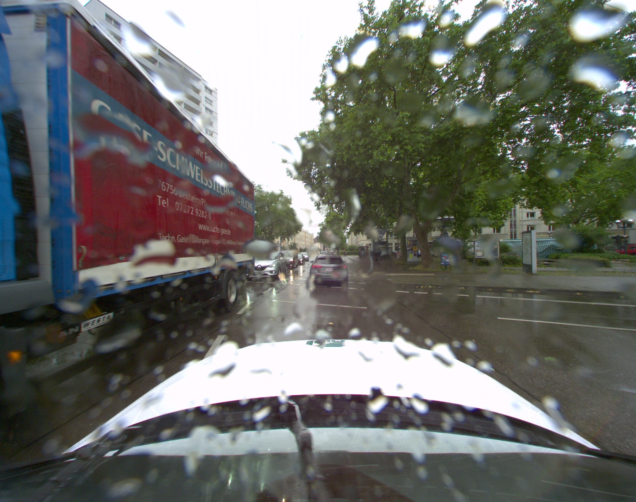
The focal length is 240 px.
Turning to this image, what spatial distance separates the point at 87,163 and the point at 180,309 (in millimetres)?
2263

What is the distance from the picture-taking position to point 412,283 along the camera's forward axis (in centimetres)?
1145

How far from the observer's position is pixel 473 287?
1023cm

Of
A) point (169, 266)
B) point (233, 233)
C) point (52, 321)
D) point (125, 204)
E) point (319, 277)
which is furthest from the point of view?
point (319, 277)

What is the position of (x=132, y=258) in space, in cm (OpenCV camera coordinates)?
(-222, 11, 278)

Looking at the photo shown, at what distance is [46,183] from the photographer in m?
2.11

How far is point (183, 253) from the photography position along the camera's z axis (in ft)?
12.5

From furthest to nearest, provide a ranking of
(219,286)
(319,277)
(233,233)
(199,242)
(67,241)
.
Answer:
(319,277), (233,233), (219,286), (199,242), (67,241)

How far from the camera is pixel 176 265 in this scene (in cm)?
363

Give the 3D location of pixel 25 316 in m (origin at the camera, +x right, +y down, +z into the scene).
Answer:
(-2.22, 0.50, 1.78)

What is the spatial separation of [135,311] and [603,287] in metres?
14.6

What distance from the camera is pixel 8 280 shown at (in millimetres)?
1780

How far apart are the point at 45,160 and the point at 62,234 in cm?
65

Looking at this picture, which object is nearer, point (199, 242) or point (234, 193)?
point (199, 242)

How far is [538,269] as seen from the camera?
15452mm

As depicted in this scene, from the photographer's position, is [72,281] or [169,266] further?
[169,266]

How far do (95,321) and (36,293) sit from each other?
544 millimetres

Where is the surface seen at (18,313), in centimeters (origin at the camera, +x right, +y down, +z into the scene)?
(-227, 47, 177)

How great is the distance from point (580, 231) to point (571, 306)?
26835 mm

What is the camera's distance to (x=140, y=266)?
2.91 metres

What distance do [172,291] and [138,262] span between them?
69 centimetres

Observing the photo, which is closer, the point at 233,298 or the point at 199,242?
the point at 199,242

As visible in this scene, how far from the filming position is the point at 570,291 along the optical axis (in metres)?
8.94
